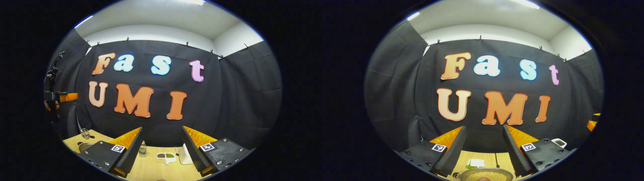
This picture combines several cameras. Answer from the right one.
[request] Taking depth into account, what's the distance between the spot at pixel (517, 143) and the spot at pixel (525, 142)?
[reply] 11 millimetres.
[request] Could you check if the spot at pixel (517, 143) is closer to the camera than 41 millimetres? Reply YES or NO.
[reply] NO.
[request] How far is the spot at pixel (525, 142) from where the picture was taken?
[reply] 74 millimetres.
